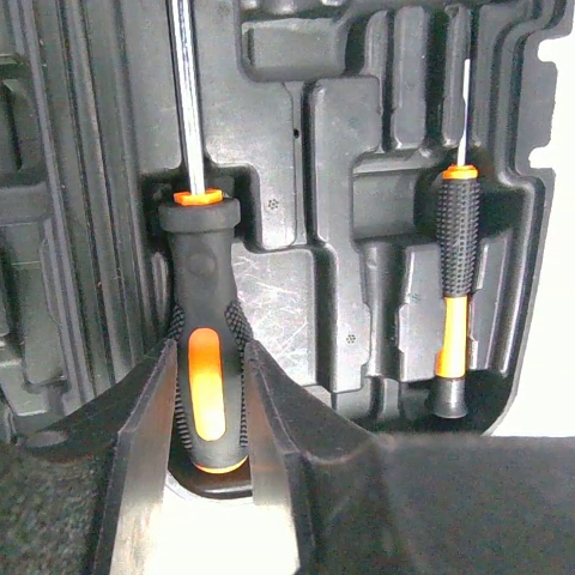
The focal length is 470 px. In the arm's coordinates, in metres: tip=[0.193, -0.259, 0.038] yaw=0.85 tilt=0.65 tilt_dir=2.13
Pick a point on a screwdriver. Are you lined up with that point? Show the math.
Screwdriver: at (210, 328)
Spot straight below the gripper: (207, 352)
Gap right in the picture ≈ -0.001 m
Gap up in the picture ≈ 0.010 m
Picture right, in the arm's axes = (cos(yaw), sin(yaw)) = (cos(0.85), sin(0.85)) = (0.660, 0.751)
Picture up, in the arm's axes = (-sin(yaw), cos(yaw)) = (-0.751, 0.660)
Move = gap right * picture right + gap up * picture up = -0.001 * (0.660, 0.751) + 0.010 * (-0.751, 0.660) = (-0.008, 0.006) m
Goal = tip + move = (0.193, -0.259) + (-0.008, 0.006) = (0.185, -0.253) m
Distance to move = sqrt((-0.008)^2 + 0.006^2) = 0.010 m
Lined up (within 0.02 m)? 0.010 < 0.02, so yes
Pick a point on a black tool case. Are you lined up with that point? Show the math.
Black tool case: at (42, 102)
Spot straight below the gripper: (207, 352)
Gap right in the picture ≈ -0.044 m
Gap up in the picture ≈ 0.073 m
Picture right, in the arm's axes = (cos(yaw), sin(yaw)) = (cos(0.85), sin(0.85)) = (0.660, 0.751)
Picture up, in the arm's axes = (-sin(yaw), cos(yaw)) = (-0.751, 0.660)
Move = gap right * picture right + gap up * picture up = -0.044 * (0.660, 0.751) + 0.073 * (-0.751, 0.660) = (-0.084, 0.015) m
Goal = tip + move = (0.193, -0.259) + (-0.084, 0.015) = (0.109, -0.244) m
Distance to move = sqrt((-0.084)^2 + 0.015^2) = 0.085 m
Lined up (within 0.02 m)? 0.085 >= 0.02, so no
